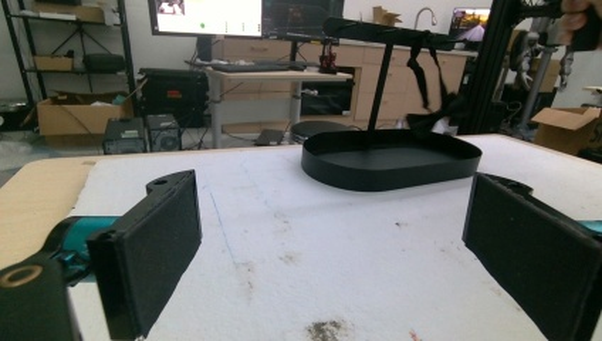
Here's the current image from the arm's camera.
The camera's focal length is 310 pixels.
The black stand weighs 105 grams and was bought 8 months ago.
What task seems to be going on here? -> The gripper seems to be set up to handle something hanging from the black stand on the table.
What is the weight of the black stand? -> The black stand weighs 105 grams.
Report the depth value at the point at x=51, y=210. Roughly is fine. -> Around 325 millimetres
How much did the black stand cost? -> Can't tell from the photo.
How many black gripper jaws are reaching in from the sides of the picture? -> There are two black gripper jaws.
